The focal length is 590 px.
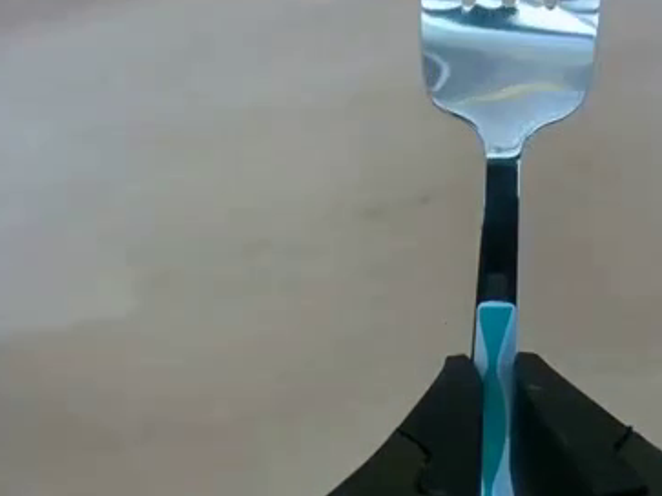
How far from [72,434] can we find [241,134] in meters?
0.129

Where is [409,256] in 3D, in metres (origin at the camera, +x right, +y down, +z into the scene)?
(0.025, 0.003, 0.184)

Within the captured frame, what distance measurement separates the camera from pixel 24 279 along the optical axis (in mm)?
213

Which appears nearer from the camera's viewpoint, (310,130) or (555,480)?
(555,480)

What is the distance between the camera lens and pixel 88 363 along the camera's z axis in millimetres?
217

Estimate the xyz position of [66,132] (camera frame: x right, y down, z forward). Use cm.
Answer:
(-8.0, -3.5, 19.7)

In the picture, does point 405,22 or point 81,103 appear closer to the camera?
point 405,22

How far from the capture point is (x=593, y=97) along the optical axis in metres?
0.160

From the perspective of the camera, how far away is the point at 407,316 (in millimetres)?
189

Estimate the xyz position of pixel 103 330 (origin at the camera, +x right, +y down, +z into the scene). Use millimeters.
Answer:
(-76, 29, 213)

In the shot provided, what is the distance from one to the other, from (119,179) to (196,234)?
0.028m

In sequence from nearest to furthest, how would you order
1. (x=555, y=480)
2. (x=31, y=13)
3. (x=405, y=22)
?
(x=555, y=480) → (x=405, y=22) → (x=31, y=13)

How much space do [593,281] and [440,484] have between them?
13.5 cm

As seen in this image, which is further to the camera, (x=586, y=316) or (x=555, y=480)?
(x=586, y=316)

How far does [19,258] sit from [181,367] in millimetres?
63

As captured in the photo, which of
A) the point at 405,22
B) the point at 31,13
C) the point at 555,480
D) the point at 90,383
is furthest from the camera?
the point at 90,383

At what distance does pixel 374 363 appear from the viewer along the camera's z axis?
0.195 metres

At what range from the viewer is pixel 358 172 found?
0.593ft

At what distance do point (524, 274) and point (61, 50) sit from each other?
154mm

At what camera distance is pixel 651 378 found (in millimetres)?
175

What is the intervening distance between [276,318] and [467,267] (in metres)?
0.065

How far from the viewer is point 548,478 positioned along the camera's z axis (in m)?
0.063

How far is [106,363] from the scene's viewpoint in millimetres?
215
